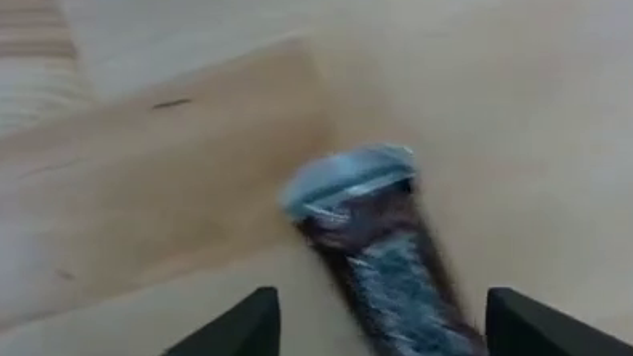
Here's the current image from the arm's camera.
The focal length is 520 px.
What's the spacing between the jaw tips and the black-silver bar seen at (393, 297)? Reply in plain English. Something like 0.5 centimetres.
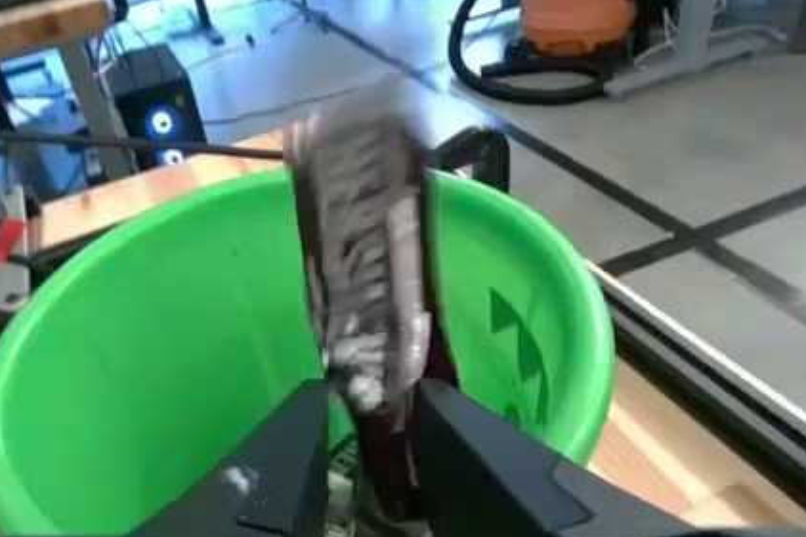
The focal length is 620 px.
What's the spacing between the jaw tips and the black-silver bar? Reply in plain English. Something like 2.2 centimetres.
